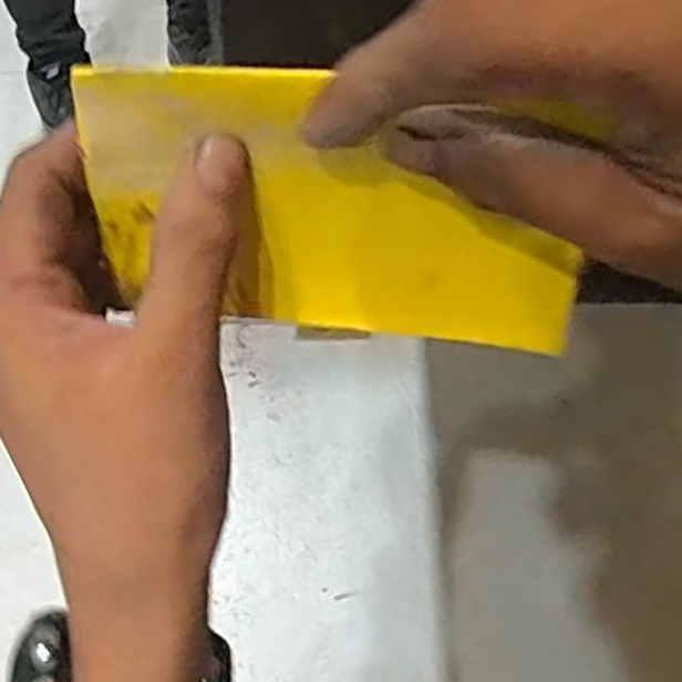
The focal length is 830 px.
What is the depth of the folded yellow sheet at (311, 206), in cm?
22.8
